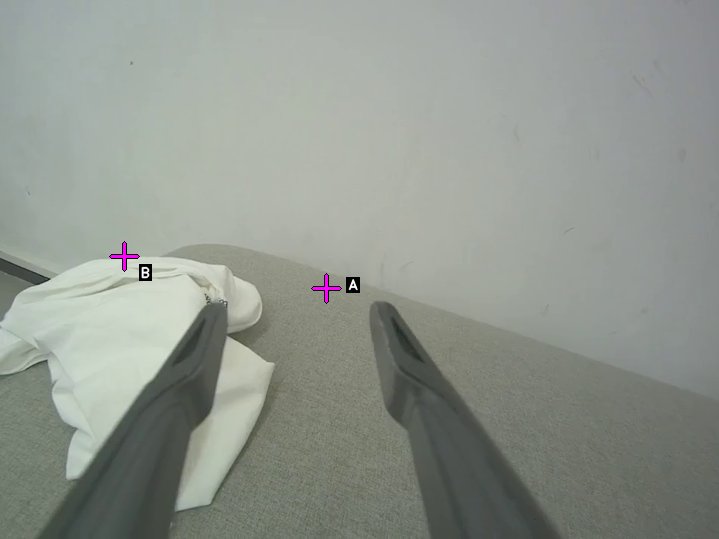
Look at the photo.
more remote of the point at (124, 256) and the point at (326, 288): point at (124, 256)
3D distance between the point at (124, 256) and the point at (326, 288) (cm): 59
